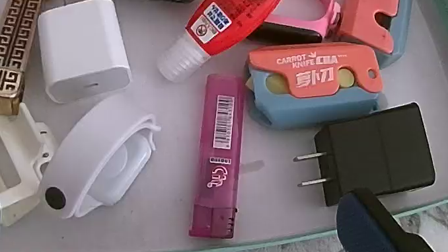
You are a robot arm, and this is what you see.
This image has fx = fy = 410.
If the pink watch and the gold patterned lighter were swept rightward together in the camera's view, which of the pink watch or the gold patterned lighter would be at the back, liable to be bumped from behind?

the gold patterned lighter

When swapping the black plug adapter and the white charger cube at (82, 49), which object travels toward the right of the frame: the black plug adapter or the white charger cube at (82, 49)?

the white charger cube

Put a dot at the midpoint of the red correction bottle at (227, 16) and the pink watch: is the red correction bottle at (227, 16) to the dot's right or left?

left

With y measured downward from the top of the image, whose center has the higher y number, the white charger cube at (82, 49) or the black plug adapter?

the black plug adapter

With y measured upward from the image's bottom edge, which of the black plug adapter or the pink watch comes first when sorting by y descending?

the pink watch

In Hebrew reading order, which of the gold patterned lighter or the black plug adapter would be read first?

the black plug adapter

